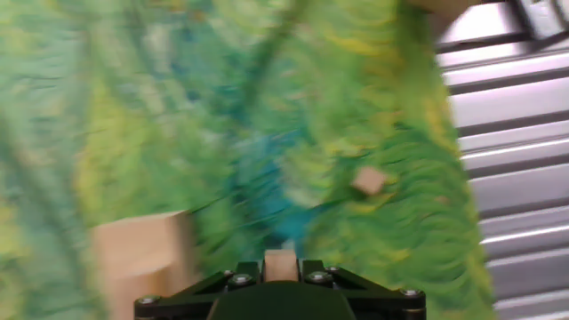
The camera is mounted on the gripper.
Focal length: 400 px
The span of the small block @ [368, 182] from edge to edge is 2.4 cm.
The small block @ [368, 182] sits 35.4 cm from the camera.
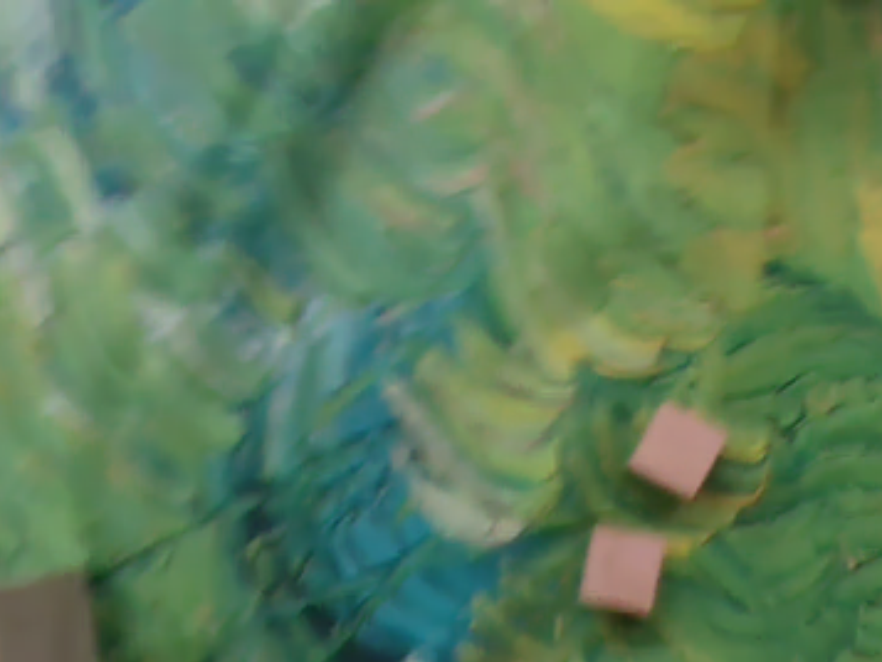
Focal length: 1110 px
The span of the small cube @ [673, 460] from edge to edge is 2.0 cm.
The small cube @ [673, 460] sits 31.0 cm from the camera.
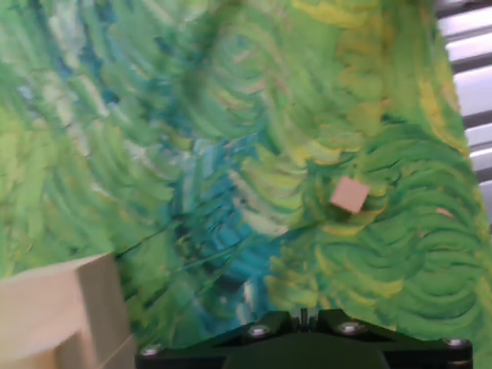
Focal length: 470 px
The span of the smaller block @ [350, 194] from edge to edge is 2.2 cm.
The smaller block @ [350, 194] sits 32.4 cm from the camera.
